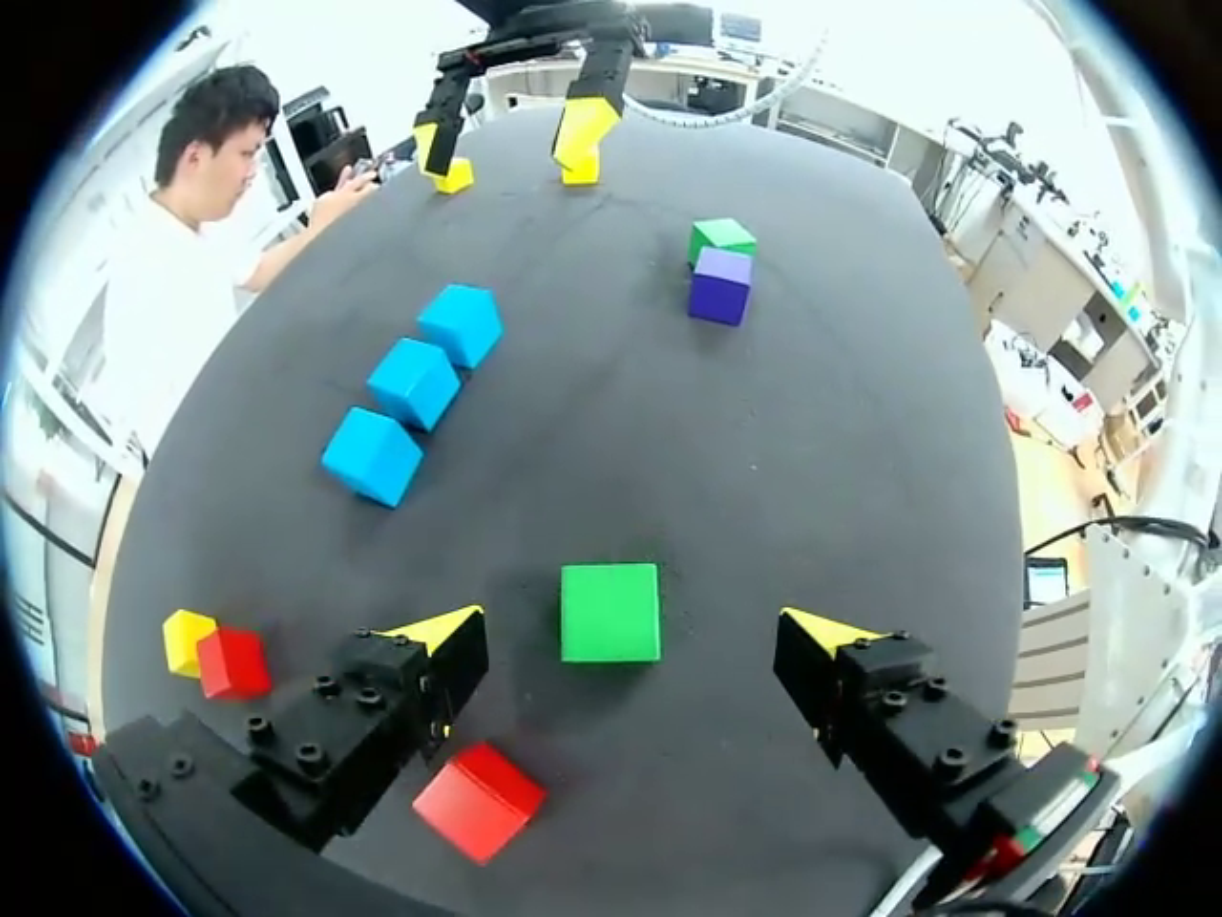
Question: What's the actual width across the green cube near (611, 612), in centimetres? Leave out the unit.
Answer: 3

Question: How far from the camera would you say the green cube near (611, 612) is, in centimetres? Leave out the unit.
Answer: 12

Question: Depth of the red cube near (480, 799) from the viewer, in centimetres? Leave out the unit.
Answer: 9

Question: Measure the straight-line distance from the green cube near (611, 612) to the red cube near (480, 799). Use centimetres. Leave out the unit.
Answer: 8

